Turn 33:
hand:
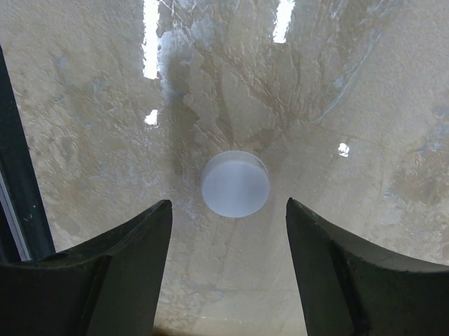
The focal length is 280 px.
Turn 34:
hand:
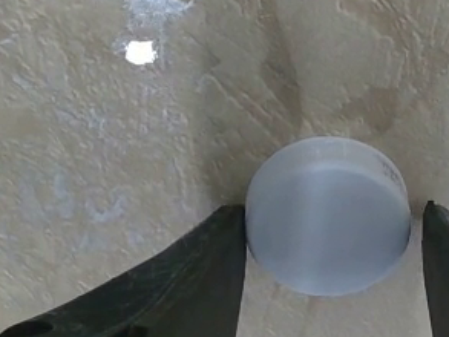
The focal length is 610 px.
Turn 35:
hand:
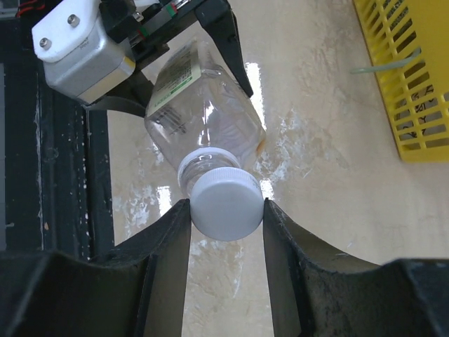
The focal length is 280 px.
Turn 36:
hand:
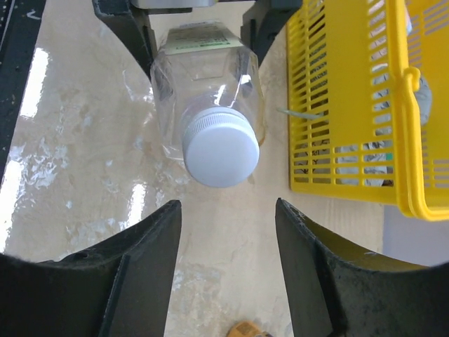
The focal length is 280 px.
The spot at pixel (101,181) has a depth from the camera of 14.2 inches.
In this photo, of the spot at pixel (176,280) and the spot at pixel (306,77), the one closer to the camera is the spot at pixel (176,280).
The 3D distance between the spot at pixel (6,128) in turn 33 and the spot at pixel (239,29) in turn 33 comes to 5.2 inches.
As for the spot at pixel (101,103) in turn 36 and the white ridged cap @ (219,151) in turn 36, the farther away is the spot at pixel (101,103) in turn 36.
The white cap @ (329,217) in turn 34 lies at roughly 5.4 inches from the camera.
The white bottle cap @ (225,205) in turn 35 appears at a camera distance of 5.5 inches.
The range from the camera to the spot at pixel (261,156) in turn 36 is 19.1 inches.
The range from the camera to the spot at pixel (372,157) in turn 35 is 15.5 inches.
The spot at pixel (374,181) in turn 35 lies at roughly 15.4 inches from the camera.
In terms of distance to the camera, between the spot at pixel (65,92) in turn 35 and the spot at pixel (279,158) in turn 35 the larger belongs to the spot at pixel (279,158) in turn 35.
